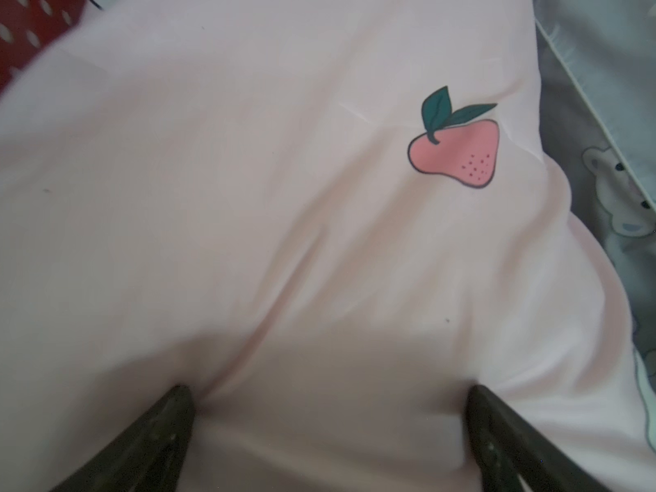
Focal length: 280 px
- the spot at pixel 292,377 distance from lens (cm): 9.4
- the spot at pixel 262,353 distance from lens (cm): 9.5
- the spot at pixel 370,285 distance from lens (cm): 10.4
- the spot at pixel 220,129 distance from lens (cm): 11.8
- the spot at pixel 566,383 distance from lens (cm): 10.3
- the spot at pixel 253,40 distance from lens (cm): 13.2
